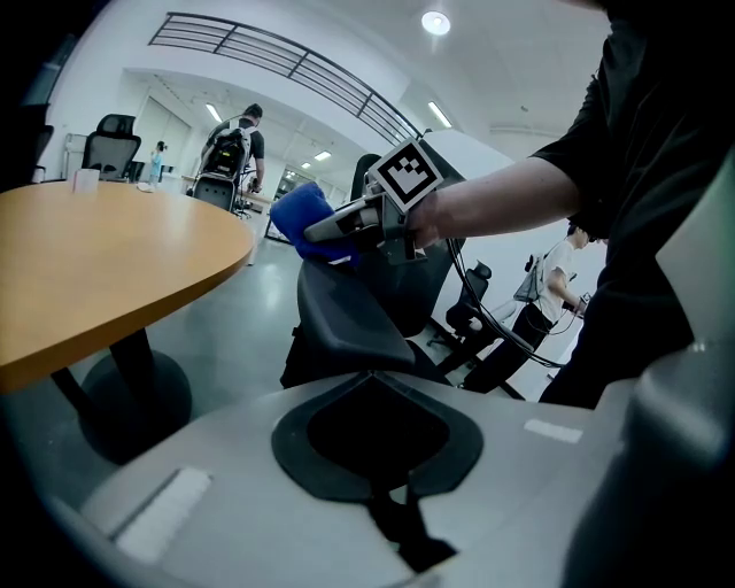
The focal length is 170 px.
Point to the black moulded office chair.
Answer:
[345, 322]

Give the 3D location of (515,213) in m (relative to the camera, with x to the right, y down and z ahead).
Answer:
(0.183, -0.094, 0.170)

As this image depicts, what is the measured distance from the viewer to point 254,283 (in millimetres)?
1532

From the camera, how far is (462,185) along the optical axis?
19.4 centimetres

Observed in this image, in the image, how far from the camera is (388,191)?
0.175 metres

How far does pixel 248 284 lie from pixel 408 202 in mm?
1766

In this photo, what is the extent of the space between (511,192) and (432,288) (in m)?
0.535

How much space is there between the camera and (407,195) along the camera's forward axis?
0.178 meters

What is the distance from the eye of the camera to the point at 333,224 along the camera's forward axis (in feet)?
0.685

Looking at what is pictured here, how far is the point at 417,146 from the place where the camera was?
156 millimetres

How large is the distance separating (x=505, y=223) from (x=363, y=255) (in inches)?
15.51

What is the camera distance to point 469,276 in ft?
6.134

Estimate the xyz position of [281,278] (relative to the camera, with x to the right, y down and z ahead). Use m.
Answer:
(-1.022, -0.107, 1.903)

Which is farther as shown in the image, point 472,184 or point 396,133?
point 396,133

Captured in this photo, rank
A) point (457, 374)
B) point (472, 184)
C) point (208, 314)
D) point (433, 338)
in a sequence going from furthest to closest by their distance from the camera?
point (433, 338) > point (457, 374) > point (208, 314) > point (472, 184)

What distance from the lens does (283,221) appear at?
0.214 m

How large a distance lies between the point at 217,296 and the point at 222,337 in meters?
0.454

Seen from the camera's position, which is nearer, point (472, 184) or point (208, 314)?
point (472, 184)
